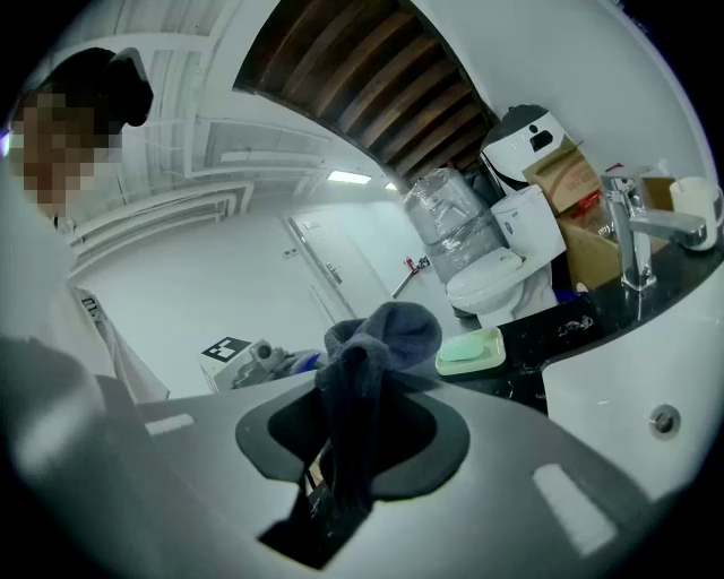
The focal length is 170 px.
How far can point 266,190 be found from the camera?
2.05 m

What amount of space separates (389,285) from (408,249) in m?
1.59

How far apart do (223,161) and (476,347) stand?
78.87 inches

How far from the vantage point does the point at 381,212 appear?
405.1 cm

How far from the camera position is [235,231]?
5.535 feet

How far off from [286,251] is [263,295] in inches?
26.02

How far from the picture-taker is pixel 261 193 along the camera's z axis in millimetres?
2037

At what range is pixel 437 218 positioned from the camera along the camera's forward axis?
1074mm

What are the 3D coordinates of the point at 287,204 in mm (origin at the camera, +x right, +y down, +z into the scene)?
(-1048, -1197, 2312)

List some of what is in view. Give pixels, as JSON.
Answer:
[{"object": "cloth", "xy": [379, 339]}]

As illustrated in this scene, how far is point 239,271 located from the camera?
1.57 m

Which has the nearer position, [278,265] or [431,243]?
[431,243]

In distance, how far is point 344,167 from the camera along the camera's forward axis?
8.337ft

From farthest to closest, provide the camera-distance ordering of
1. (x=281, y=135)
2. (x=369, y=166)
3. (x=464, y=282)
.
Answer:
(x=369, y=166), (x=281, y=135), (x=464, y=282)

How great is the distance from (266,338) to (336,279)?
1.16 meters

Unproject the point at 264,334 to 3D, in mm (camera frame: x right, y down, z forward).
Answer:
(-919, 487, 1516)

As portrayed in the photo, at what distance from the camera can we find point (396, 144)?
1.45 metres

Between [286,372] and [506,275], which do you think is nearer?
[286,372]
